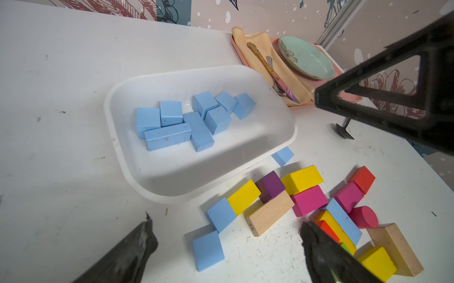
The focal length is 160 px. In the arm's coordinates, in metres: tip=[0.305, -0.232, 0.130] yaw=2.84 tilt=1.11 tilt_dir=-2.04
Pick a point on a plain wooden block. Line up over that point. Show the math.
Plain wooden block: at (260, 220)
Going straight down, the gripper lands at: (196, 242)
Gap right in the image ≈ 0.082 m
Gap up in the image ≈ 0.023 m
Image right, in the arm's axes = (cos(yaw), sin(yaw)) = (cos(2.84), sin(2.84)) = (-0.955, 0.297)
Image up, in the arm's axes = (-sin(yaw), cos(yaw)) = (-0.297, -0.955)
Move = gap right × image right + gap up × image up = 0.082 × (-0.955, 0.297) + 0.023 × (-0.297, -0.955) = (-0.085, 0.002) m
Target = tip + move = (0.305, -0.232) + (-0.085, 0.002) = (0.220, -0.230) m
Distance to move = √((-0.085)² + 0.002²) = 0.085 m
Lined up already (within 0.02 m)? 0.085 ≥ 0.02, so no
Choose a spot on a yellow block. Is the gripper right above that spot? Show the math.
Yellow block: at (246, 195)
Going straight down, the gripper lands at: (196, 242)
Gap right in the image ≈ 0.064 m
Gap up in the image ≈ 0.053 m
Image right, in the arm's axes = (cos(yaw), sin(yaw)) = (cos(2.84), sin(2.84)) = (-0.955, 0.297)
Image up, in the arm's axes = (-sin(yaw), cos(yaw)) = (-0.297, -0.955)
Move = gap right × image right + gap up × image up = 0.064 × (-0.955, 0.297) + 0.053 × (-0.297, -0.955) = (-0.077, -0.032) m
Target = tip + move = (0.305, -0.232) + (-0.077, -0.032) = (0.228, -0.264) m
Distance to move = √((-0.077)² + (-0.032)²) = 0.083 m
Lined up (within 0.02 m)? 0.083 ≥ 0.02, so no
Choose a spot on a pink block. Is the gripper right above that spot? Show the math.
Pink block: at (309, 199)
Going straight down, the gripper lands at: (196, 242)
Gap right in the image ≈ 0.169 m
Gap up in the image ≈ 0.055 m
Image right, in the arm's axes = (cos(yaw), sin(yaw)) = (cos(2.84), sin(2.84)) = (-0.955, 0.297)
Image up, in the arm's axes = (-sin(yaw), cos(yaw)) = (-0.297, -0.955)
Move = gap right × image right + gap up × image up = 0.169 × (-0.955, 0.297) + 0.055 × (-0.297, -0.955) = (-0.178, -0.002) m
Target = tip + move = (0.305, -0.232) + (-0.178, -0.002) = (0.127, -0.234) m
Distance to move = √((-0.178)² + (-0.002)²) = 0.178 m
Lined up (within 0.02 m)? 0.178 ≥ 0.02, so no
